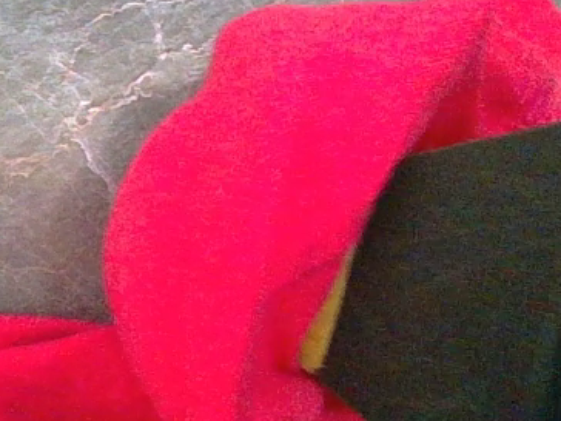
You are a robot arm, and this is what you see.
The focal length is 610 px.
[INFO] viewer distance to pixel 557,204: 8.2 centimeters
[INFO] more remote of pixel 427,262 and pixel 182,20: pixel 182,20
[INFO] camera depth of pixel 111,16: 15.8 centimeters
[INFO] measured depth of pixel 419,205: 9.2 centimeters
[INFO] camera range to pixel 36,141: 14.8 centimeters
